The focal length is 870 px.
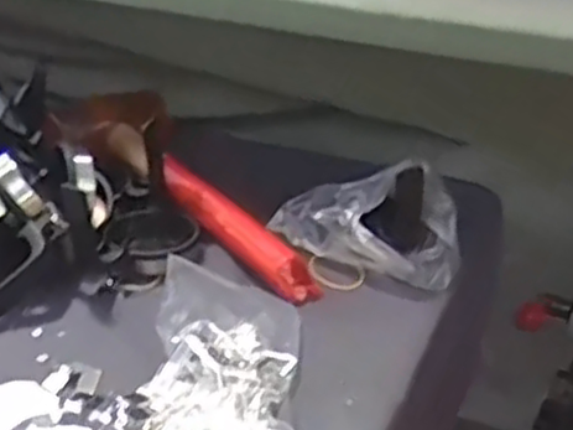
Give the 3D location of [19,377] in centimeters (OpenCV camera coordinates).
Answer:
(-17.6, 10.8, 57.6)

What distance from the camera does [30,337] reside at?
0.614 metres

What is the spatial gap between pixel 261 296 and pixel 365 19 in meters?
0.203

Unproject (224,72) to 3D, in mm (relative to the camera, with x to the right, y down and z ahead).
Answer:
(-56, -130, 836)

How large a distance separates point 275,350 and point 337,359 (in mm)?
43

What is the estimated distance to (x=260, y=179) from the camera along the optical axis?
2.900ft

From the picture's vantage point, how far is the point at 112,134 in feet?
2.577

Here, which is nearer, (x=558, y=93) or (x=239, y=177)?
(x=558, y=93)

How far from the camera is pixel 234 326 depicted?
1.931ft

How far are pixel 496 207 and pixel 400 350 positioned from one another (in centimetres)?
24.2

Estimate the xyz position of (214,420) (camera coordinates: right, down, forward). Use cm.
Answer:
(-4.3, 12.3, 51.4)

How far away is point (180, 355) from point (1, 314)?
0.151 metres

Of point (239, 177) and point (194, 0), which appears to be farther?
point (239, 177)

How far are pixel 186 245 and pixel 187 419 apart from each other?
0.671ft

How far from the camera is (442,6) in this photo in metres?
0.609

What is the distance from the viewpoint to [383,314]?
0.636 metres

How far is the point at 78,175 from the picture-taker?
661 millimetres

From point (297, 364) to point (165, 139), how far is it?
372 millimetres

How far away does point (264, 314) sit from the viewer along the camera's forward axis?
0.586 metres

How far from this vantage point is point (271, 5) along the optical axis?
0.641 meters
